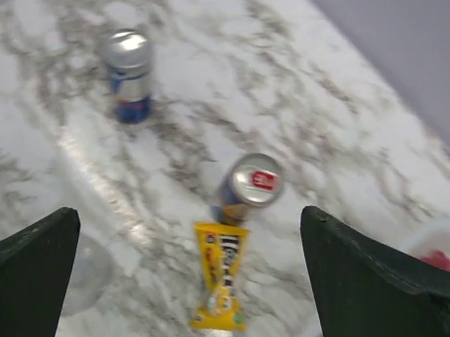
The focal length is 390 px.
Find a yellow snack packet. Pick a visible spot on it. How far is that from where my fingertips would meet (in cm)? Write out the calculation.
Where the fingertips would meet: at (187, 216), depth ≈ 14.9 cm
Yellow snack packet: at (222, 242), depth ≈ 44.7 cm
Forward = object depth − fingertip depth = 44.7 − 14.9 = 29.8 cm
Right of the fingertips ≈ 2.7 cm
Down from the fingertips ≈ 6.9 cm
Distance = √(forward² + right² + down²) = √(29.8² + 2.7² + 6.9²) = 30.7 cm
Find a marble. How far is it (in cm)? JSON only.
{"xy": [6, 135], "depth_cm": 47.5}
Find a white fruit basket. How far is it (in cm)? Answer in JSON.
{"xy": [446, 236], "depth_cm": 40.7}
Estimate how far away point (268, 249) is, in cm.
47.7
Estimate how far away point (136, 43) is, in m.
0.38
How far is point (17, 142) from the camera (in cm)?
47.5
